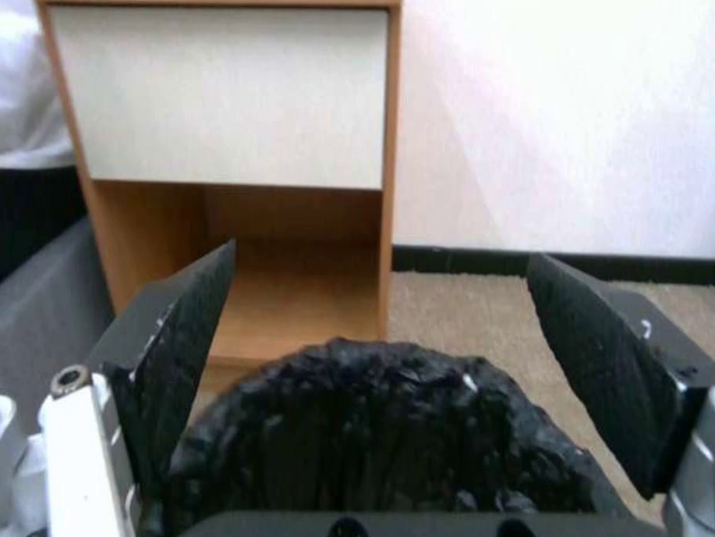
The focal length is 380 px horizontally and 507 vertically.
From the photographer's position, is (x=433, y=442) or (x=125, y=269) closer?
(x=433, y=442)

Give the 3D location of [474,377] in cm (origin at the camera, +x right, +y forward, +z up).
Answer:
(7.7, 25.1, -5.3)

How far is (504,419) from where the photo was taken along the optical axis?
236 millimetres

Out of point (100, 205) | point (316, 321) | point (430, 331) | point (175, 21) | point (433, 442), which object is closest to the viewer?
point (433, 442)

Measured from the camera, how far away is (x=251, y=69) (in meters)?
0.398

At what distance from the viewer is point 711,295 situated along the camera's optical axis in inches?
32.55

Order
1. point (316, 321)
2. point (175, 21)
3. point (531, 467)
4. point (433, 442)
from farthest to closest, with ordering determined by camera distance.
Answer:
1. point (316, 321)
2. point (175, 21)
3. point (433, 442)
4. point (531, 467)

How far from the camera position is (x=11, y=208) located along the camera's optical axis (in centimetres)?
46.9

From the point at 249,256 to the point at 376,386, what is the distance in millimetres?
567

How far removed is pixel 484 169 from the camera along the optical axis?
30.56 inches

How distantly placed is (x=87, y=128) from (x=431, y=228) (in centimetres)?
62.9

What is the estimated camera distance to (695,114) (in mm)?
710

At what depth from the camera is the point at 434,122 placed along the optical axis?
741 mm

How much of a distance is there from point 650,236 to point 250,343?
0.843m

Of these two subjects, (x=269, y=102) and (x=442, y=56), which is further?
(x=442, y=56)

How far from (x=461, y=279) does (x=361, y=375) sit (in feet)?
2.090

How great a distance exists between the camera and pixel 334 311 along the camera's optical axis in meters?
0.655

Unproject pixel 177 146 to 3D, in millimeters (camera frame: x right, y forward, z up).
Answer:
(-211, 440, 108)

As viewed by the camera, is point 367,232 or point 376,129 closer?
point 376,129

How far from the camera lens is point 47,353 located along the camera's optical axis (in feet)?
1.626

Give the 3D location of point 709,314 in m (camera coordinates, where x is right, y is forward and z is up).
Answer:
(0.721, 0.782, -0.070)

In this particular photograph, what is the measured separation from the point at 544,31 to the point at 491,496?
2.120 ft

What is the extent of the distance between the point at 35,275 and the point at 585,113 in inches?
36.29
